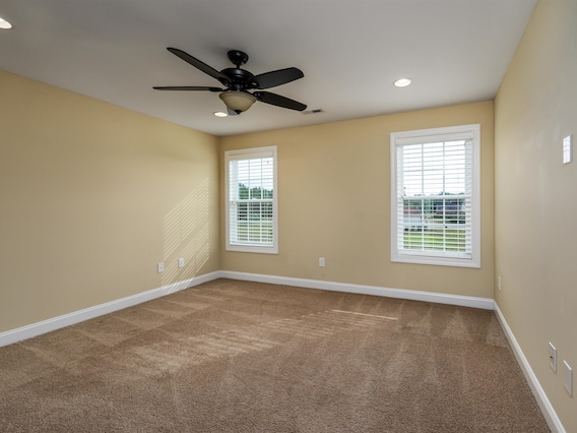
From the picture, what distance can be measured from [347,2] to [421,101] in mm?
2078

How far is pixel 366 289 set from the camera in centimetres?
425

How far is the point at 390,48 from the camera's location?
2.40 metres

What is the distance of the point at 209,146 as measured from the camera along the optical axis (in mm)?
5247

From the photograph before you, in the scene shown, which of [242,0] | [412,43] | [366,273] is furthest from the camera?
[366,273]

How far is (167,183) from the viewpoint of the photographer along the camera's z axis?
4486mm

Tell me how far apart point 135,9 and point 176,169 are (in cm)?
279

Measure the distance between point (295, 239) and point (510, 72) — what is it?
3278 mm

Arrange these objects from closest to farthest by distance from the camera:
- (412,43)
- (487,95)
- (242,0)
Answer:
1. (242,0)
2. (412,43)
3. (487,95)

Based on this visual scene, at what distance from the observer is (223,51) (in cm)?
248

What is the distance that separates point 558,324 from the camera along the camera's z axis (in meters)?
1.50

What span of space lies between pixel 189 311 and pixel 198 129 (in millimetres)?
2810

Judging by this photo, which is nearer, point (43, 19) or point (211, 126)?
point (43, 19)

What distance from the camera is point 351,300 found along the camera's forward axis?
4000 mm

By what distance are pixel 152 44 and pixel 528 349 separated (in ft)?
11.5

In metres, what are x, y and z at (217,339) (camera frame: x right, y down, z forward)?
(-0.65, 1.15, 2.89)

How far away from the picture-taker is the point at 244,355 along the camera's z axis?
2.57m

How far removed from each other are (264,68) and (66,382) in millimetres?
2889

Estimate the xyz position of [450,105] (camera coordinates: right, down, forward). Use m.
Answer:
(2.00, -1.37, 3.70)

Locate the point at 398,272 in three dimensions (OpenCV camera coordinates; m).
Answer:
(1.48, 0.75, 4.05)

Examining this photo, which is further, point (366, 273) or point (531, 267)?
point (366, 273)

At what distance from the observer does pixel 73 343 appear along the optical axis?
114 inches

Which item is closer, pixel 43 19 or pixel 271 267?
pixel 43 19
